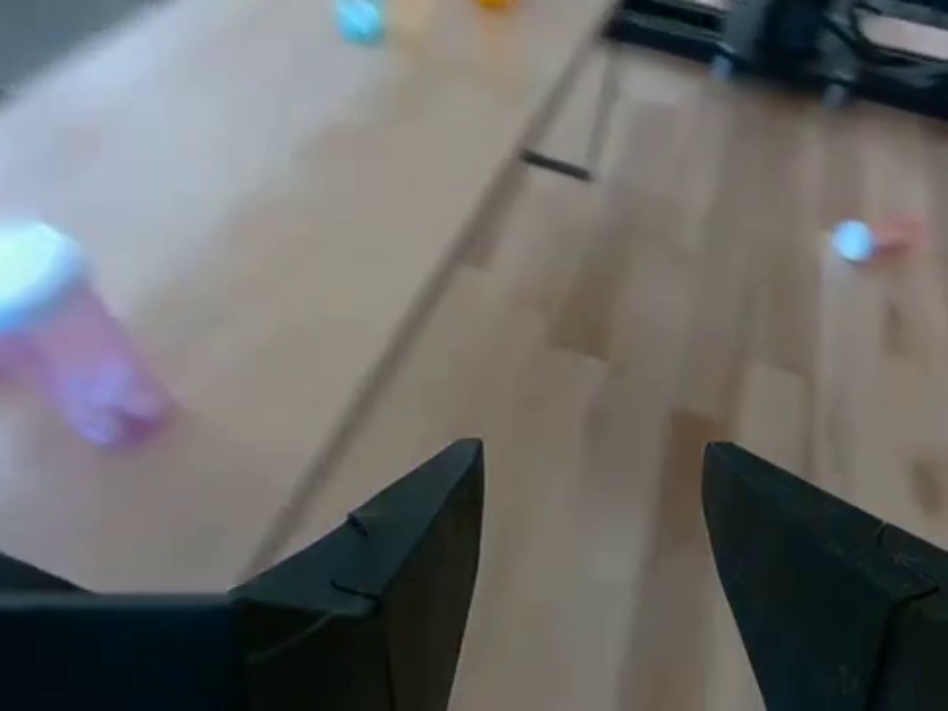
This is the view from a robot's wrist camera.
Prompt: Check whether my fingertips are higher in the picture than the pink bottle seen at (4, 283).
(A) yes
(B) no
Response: (B)

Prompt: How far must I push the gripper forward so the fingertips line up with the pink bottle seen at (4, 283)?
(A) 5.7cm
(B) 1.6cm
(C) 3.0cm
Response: (C)

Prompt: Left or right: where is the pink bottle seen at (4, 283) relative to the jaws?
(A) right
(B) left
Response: (B)

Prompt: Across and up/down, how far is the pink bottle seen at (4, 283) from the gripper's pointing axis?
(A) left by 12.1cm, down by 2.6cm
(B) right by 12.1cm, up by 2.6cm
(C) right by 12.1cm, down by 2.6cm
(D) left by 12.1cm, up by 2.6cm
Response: (D)

